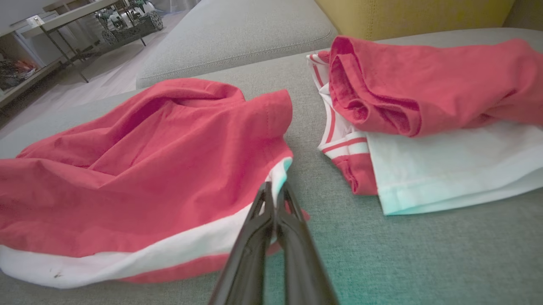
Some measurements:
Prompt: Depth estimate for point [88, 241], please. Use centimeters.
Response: 14.0 cm

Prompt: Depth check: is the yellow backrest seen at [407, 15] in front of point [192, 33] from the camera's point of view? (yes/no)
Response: yes

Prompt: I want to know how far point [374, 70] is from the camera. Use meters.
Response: 0.168 m

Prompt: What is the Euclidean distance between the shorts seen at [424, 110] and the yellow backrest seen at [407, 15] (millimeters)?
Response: 362 mm

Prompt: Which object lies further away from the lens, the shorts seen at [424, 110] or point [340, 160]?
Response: point [340, 160]

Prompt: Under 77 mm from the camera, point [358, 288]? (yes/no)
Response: no

